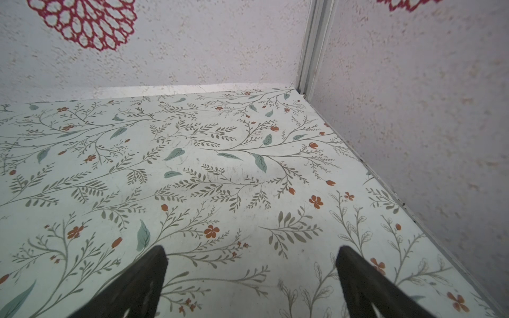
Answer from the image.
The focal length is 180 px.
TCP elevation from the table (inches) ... 3.3
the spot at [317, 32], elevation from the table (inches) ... 4.5
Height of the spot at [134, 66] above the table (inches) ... 1.8
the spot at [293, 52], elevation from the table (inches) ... 2.6
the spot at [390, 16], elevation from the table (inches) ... 6.4
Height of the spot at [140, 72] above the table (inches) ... 1.3
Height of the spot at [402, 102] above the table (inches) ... 2.9
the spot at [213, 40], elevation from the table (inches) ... 3.7
